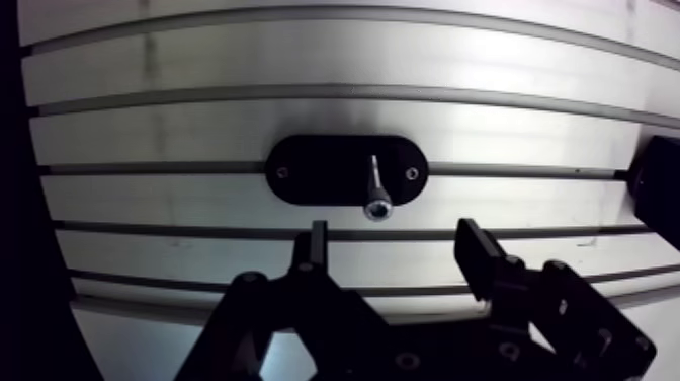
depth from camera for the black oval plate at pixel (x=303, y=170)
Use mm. 240 millimeters
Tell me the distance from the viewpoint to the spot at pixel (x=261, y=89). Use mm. 241 millimeters
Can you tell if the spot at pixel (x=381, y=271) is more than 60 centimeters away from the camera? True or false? false
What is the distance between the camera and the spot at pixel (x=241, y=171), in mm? 259 millimeters
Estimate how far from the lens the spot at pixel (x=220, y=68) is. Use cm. 23.0 centimeters
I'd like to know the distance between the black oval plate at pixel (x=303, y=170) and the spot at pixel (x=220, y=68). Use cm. 8.4 centimeters
